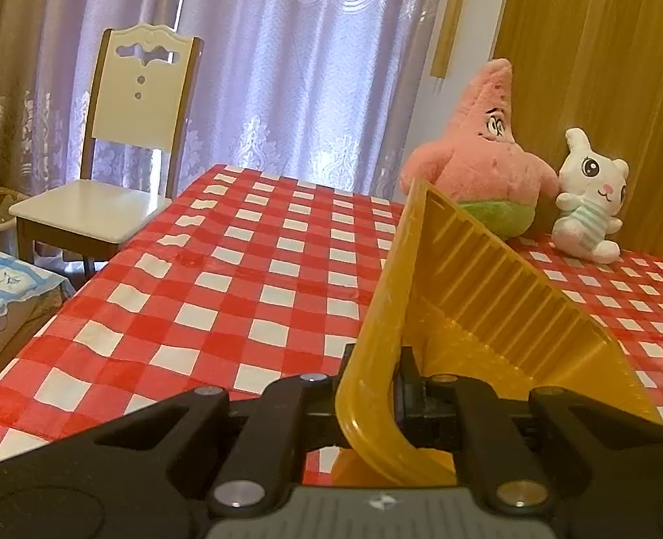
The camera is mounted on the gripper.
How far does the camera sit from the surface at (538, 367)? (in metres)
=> around 0.334 m
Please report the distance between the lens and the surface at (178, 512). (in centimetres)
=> around 5.5 cm
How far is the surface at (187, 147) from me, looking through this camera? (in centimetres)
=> around 152.2 cm
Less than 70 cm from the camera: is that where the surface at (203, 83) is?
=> no
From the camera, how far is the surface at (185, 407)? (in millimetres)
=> around 84 mm
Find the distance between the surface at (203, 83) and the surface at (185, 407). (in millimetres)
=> around 1549 mm
